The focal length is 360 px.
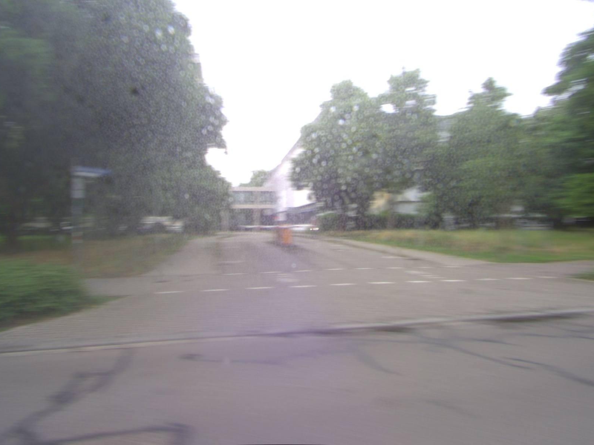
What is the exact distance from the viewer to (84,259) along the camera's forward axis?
41.1ft

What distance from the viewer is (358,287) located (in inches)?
335

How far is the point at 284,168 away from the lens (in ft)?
243

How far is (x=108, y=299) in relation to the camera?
7.09 m

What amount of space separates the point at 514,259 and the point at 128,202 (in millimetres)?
28860

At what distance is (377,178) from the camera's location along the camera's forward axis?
1029 inches

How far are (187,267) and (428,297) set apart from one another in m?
7.46

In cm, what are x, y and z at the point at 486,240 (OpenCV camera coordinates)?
(1020, 96, 2014)

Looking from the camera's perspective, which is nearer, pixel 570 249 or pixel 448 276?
pixel 448 276

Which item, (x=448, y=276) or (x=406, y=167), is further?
(x=406, y=167)

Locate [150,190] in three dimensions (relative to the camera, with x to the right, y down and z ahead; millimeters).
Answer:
(-10978, -2341, 26947)

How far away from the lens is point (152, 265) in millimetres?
11987

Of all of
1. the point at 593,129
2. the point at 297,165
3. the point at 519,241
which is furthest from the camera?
the point at 297,165

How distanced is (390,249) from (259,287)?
11349 mm

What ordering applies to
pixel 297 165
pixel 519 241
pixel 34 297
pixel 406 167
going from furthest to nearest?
pixel 297 165 → pixel 406 167 → pixel 519 241 → pixel 34 297

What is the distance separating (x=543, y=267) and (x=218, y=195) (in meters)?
32.1

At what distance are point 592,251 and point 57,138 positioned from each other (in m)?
21.4

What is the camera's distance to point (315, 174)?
3040 cm

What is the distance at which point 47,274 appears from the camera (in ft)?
19.9

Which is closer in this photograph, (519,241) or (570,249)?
(570,249)

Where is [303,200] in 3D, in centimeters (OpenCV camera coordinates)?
(100, -319, 5621)

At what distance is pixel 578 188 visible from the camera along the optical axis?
832 inches

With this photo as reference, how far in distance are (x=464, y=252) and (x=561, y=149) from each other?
13193mm
